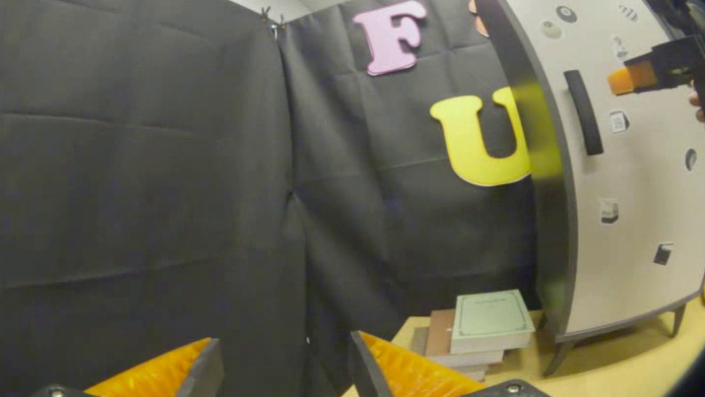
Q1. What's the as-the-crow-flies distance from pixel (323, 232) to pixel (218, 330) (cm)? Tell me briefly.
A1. Between pixel (323, 232) and pixel (218, 330), the distance is 51.7 cm.

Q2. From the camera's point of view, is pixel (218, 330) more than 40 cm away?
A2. Yes

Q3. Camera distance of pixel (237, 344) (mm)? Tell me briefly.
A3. Seen from the camera, pixel (237, 344) lies at a depth of 766 mm.

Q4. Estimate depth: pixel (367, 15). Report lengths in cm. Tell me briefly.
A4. The depth of pixel (367, 15) is 107.4 cm.

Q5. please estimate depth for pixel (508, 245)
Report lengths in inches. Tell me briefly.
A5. Looking through the camera, pixel (508, 245) is about 34.1 in away.

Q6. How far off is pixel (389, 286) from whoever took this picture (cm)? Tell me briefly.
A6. In this image, the depth of pixel (389, 286) is roughly 104.4 cm.

